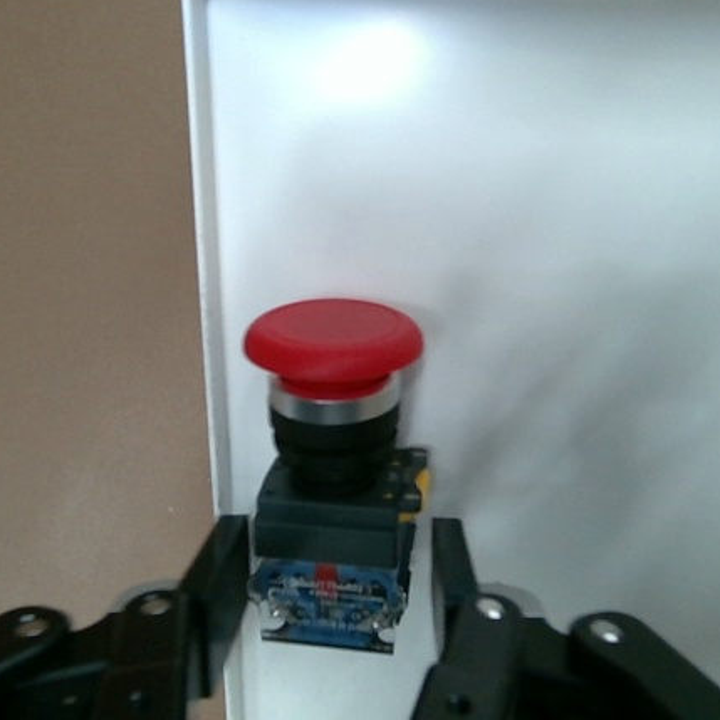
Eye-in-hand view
For the jaws to point directly at the red button near (334, 353), the camera frame direction is up.
The depth of the red button near (334, 353) is 13.3 centimeters.
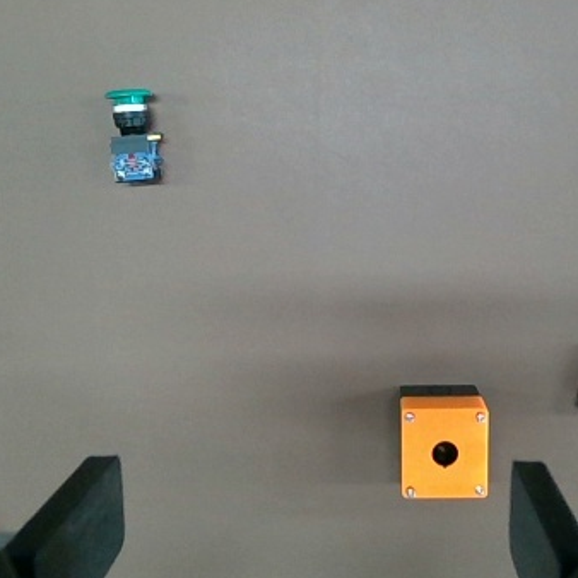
The depth of the orange box near (443, 445) is 56.6 centimeters.
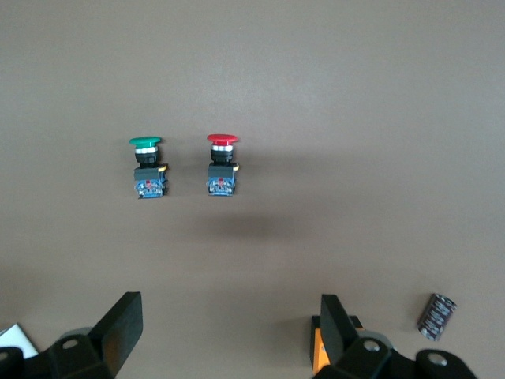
The depth of the black cylinder near (435, 317) is 44.3 centimeters.
